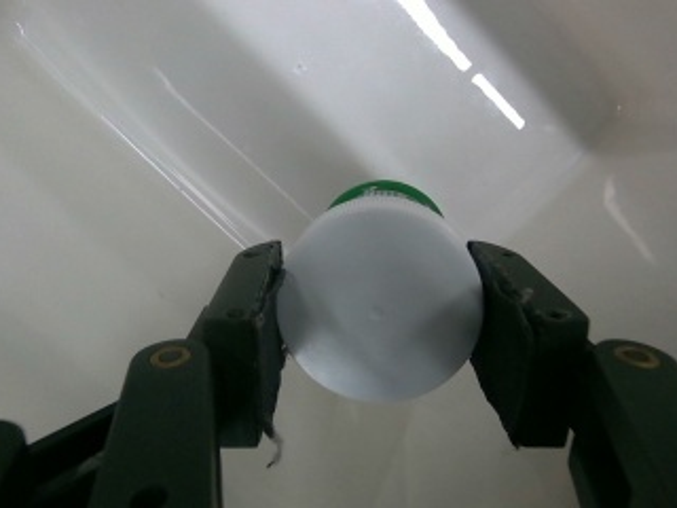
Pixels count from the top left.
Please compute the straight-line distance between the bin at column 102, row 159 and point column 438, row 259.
15.9 cm
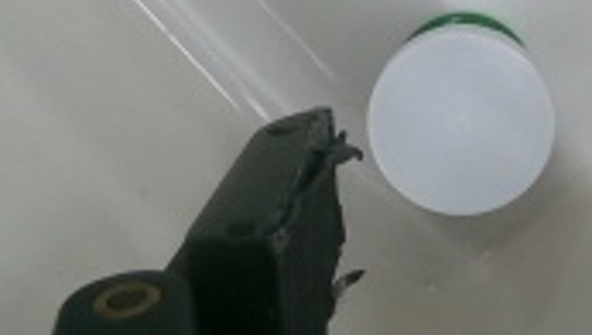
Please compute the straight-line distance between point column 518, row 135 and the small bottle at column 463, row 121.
1.2 cm
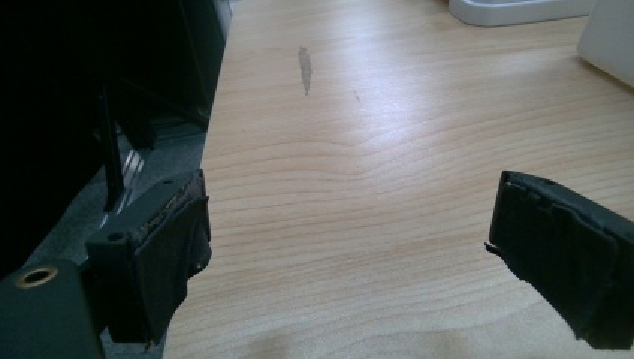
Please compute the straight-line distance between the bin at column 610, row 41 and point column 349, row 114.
17.3 cm
